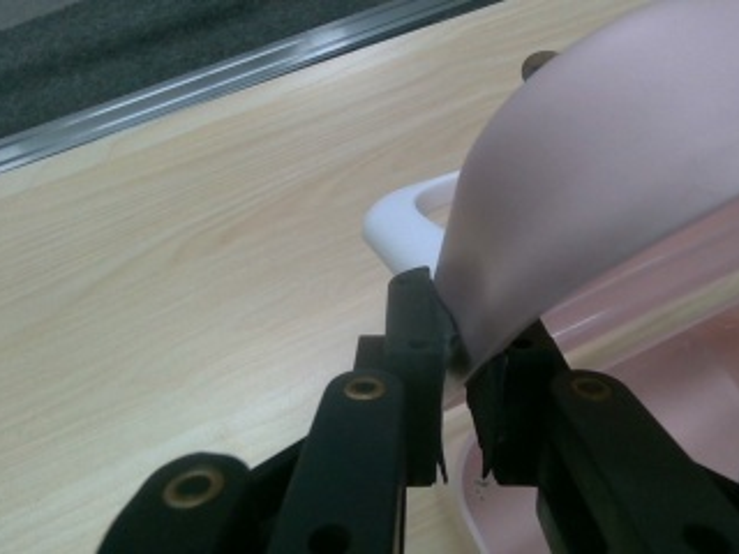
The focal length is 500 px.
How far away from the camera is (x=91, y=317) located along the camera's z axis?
0.33 meters

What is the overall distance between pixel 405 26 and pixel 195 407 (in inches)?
45.22

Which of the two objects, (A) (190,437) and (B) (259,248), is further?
(B) (259,248)

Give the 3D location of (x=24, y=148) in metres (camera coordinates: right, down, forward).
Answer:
(-0.732, -0.273, 1.110)

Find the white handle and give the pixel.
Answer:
(409, 227)

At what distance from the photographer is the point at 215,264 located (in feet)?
1.12

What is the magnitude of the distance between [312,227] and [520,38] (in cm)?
24.1

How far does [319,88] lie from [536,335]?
0.35m

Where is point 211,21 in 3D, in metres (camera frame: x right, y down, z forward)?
(-0.375, -0.609, 1.217)

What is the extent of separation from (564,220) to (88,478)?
0.33m

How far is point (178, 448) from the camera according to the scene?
30.4 cm

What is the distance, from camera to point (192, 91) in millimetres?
1156

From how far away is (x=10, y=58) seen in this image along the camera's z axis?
3.878ft

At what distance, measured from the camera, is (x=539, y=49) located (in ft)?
1.33

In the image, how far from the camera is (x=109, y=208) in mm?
355

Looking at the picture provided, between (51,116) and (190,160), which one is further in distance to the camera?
(51,116)

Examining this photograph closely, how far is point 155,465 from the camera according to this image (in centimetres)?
30.1

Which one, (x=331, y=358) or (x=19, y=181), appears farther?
(x=19, y=181)
